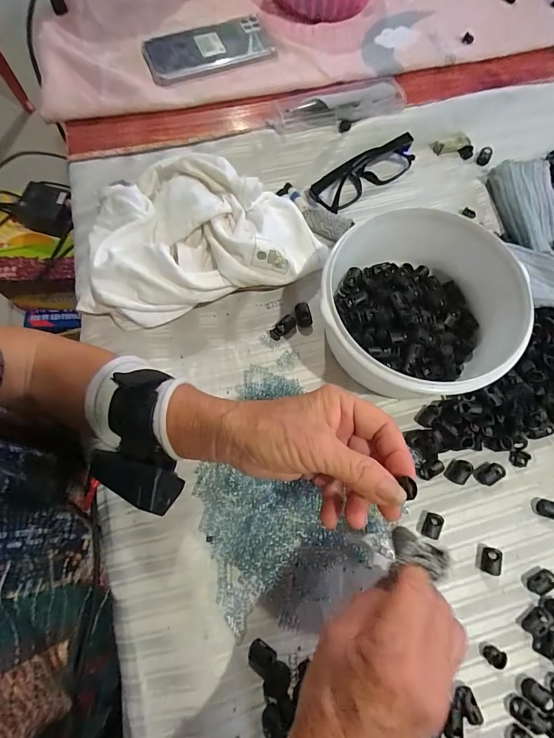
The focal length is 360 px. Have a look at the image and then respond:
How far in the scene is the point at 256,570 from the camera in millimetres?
284

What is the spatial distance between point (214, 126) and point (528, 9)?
525 mm

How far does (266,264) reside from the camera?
0.333 meters

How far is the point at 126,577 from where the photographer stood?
280 millimetres

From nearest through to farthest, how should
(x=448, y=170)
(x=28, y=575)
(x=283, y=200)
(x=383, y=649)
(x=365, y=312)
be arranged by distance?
(x=383, y=649), (x=28, y=575), (x=365, y=312), (x=283, y=200), (x=448, y=170)

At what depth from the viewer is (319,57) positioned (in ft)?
1.607

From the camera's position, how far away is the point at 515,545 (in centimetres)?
29.5

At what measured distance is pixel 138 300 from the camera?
32.0 centimetres

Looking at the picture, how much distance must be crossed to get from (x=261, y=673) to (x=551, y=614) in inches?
8.71

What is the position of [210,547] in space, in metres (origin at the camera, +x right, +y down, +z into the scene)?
(-0.052, 0.141, 0.286)

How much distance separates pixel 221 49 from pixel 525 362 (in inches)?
21.79

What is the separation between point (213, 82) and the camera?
50.4cm

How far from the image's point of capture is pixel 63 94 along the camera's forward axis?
0.426 m

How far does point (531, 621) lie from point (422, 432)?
15.7cm

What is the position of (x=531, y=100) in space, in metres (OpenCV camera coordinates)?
(0.330, -0.349, 0.472)

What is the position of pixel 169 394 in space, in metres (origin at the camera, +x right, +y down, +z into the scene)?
(-0.076, 0.018, 0.257)

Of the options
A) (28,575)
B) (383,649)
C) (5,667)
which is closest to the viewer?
(383,649)

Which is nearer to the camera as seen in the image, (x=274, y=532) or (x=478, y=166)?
(x=274, y=532)

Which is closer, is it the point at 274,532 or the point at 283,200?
the point at 274,532

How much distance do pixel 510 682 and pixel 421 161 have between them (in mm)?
506

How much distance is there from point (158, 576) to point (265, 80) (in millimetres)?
573

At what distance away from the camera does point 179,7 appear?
590mm
